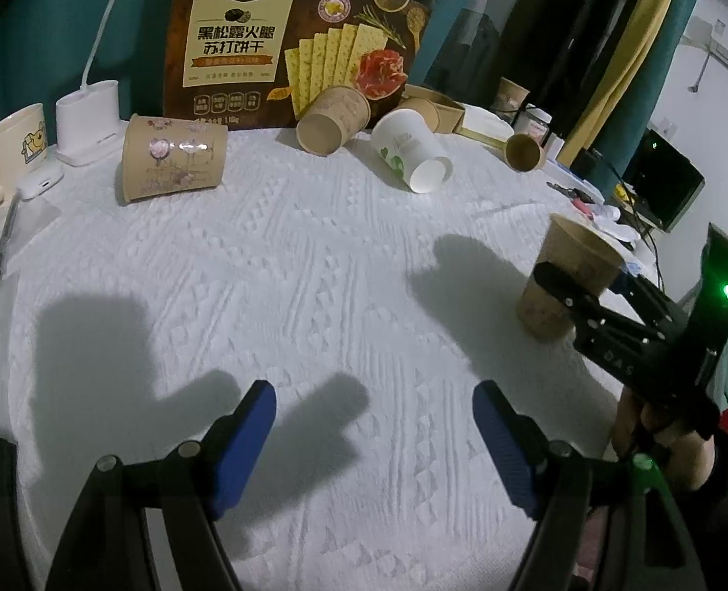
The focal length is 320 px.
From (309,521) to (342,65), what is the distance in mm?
454

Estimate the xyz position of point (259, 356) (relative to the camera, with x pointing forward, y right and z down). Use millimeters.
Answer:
(165, -58, 33)

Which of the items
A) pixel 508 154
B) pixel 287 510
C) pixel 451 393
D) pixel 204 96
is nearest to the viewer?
pixel 287 510

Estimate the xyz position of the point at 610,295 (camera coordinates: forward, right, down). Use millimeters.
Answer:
(329, 331, -1)

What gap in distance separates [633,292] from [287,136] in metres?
0.40

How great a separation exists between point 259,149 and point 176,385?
274 mm

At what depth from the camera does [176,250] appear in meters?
0.19

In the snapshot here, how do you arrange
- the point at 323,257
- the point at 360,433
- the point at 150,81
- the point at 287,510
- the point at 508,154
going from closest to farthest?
the point at 287,510 → the point at 360,433 → the point at 323,257 → the point at 150,81 → the point at 508,154

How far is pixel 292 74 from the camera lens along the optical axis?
0.31 metres

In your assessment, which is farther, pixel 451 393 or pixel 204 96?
pixel 204 96

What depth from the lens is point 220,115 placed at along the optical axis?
0.31 m

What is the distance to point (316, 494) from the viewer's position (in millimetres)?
126

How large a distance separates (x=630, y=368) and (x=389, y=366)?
149 mm

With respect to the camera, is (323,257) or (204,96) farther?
(204,96)

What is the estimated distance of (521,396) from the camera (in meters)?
0.19

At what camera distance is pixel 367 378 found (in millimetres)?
175

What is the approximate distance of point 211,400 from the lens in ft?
0.46

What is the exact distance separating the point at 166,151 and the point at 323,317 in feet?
0.57

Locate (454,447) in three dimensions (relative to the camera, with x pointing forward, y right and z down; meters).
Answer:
(0.159, 0.051, 0.086)

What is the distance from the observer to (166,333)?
0.15 meters

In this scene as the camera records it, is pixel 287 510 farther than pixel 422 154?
No

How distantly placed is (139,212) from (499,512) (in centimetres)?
33.3

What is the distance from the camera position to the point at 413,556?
11.3 centimetres
